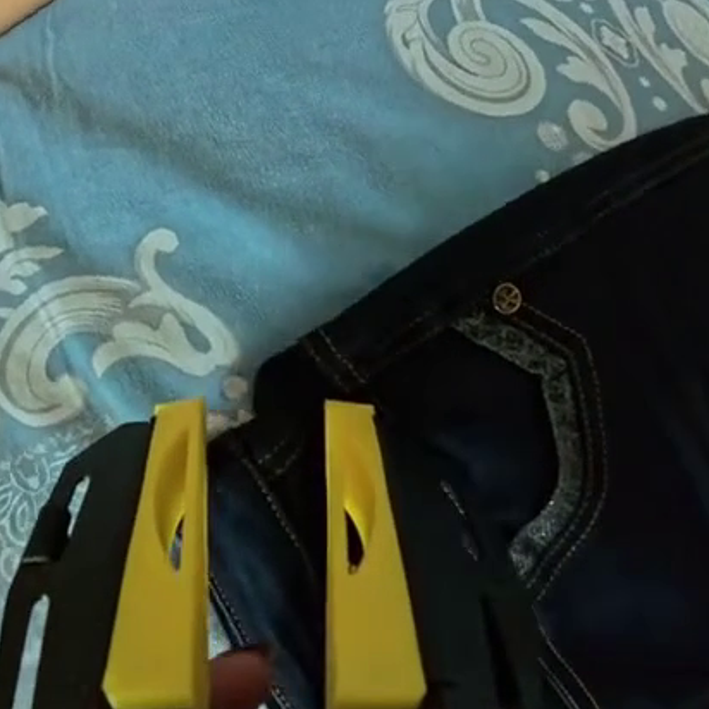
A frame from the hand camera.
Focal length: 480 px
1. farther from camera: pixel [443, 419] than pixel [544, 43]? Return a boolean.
false
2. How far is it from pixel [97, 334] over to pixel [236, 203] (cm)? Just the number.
11.8
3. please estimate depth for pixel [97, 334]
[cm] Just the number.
27.2
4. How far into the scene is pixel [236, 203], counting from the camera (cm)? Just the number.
28.2
